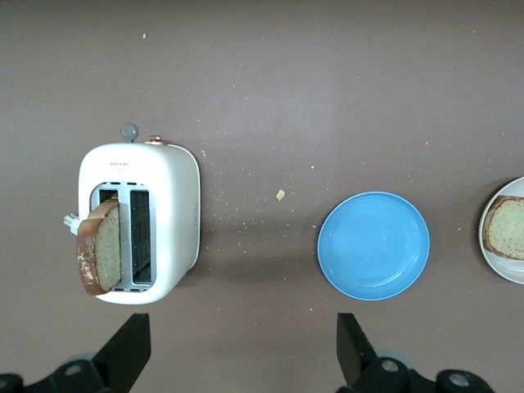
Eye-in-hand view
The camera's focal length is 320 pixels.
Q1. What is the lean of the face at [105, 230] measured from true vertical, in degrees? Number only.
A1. 4

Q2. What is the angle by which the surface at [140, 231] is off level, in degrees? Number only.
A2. 89

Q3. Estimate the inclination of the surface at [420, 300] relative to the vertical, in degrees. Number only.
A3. 90

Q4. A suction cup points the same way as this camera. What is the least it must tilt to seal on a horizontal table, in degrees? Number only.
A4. 7

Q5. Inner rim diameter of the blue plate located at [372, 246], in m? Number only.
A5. 0.19

